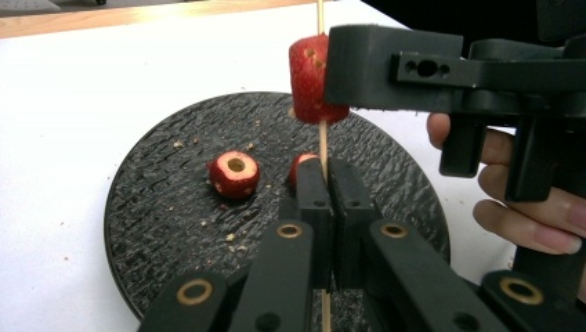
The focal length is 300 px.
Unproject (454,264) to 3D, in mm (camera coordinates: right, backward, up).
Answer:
(109, -201, -67)

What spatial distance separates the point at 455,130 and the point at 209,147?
158 millimetres

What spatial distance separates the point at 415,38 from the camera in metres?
0.086

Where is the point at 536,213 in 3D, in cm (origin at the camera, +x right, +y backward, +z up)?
(9.8, -12.0, -1.9)

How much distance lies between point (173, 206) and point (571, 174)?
0.638ft

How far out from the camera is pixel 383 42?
0.278ft

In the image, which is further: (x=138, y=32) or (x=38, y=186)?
(x=138, y=32)

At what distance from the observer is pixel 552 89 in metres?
0.083

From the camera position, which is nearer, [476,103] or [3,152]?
[476,103]

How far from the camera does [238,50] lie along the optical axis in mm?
347

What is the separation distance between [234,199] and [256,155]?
44 mm

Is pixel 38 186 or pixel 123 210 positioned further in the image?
pixel 38 186

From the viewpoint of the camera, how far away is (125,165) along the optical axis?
182 mm

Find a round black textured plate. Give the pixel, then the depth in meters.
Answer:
(159, 228), 0.166 meters

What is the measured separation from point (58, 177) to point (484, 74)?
23.8 cm

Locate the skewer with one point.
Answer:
(322,143)

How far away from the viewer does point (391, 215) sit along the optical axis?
20.4 centimetres

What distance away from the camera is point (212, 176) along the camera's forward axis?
189 millimetres

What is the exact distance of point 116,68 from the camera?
28.3 cm
